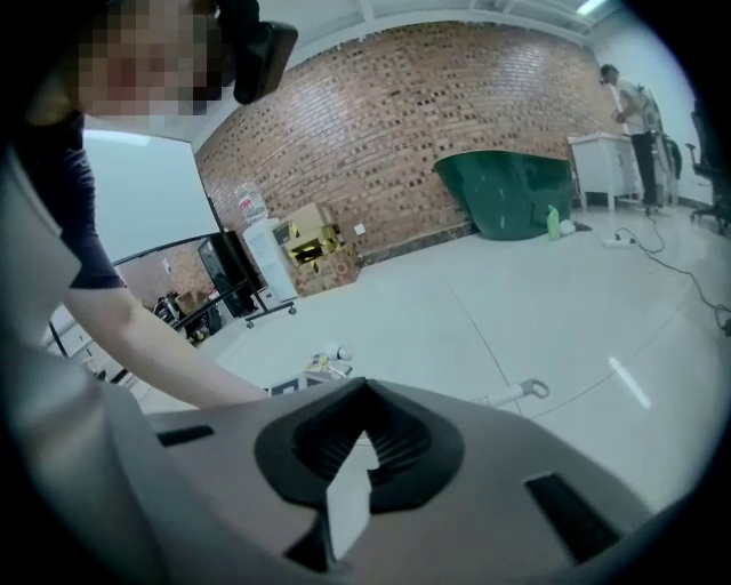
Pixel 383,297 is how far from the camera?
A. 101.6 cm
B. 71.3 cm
A
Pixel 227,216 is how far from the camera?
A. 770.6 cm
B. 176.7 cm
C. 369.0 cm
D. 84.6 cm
B
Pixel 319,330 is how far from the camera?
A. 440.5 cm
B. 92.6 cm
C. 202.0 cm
B
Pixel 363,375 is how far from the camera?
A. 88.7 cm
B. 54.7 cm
B
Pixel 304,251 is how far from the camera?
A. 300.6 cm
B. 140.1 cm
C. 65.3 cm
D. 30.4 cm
B
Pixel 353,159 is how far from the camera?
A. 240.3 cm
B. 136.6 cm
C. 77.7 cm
B
